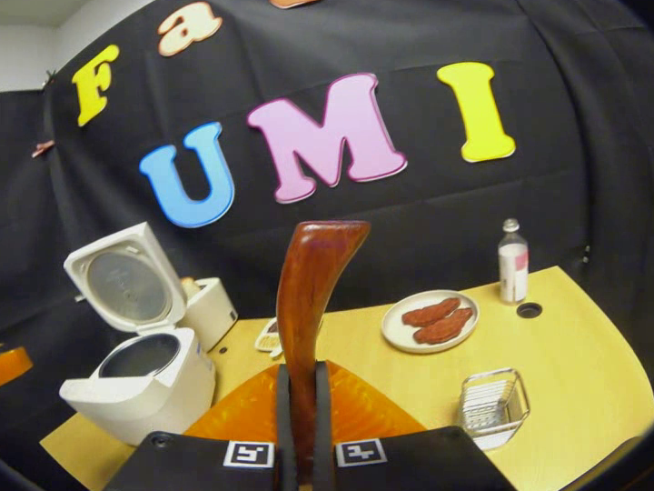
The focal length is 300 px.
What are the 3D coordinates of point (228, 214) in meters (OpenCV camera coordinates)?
(-0.283, -0.102, 0.800)

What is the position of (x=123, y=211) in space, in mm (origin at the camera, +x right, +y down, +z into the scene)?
(-679, -124, 798)

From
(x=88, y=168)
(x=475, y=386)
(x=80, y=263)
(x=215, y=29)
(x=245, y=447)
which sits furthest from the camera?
(x=88, y=168)

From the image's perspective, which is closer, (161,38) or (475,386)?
(475,386)

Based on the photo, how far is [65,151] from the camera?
69.5 cm

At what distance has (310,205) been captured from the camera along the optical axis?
76.1 cm

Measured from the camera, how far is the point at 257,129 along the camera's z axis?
2.306 feet

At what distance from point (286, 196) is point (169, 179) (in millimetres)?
381

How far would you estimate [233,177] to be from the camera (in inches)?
29.85

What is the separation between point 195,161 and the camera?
2.464ft

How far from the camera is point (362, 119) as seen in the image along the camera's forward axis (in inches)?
26.03

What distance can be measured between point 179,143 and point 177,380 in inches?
28.63

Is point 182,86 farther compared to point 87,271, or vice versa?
point 182,86

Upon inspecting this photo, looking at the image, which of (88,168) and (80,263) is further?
(88,168)

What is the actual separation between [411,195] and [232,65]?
640 millimetres

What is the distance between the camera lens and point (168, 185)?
2.566 ft

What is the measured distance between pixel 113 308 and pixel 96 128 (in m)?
0.74

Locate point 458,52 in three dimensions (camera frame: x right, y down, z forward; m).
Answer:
(0.375, -0.578, 0.558)

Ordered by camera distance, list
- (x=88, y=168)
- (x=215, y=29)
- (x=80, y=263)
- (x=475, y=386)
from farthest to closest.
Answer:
(x=88, y=168)
(x=215, y=29)
(x=80, y=263)
(x=475, y=386)

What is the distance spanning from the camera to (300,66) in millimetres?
625

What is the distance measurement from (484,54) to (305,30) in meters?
0.51

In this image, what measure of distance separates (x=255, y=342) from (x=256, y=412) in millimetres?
625

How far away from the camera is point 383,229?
2.474 ft
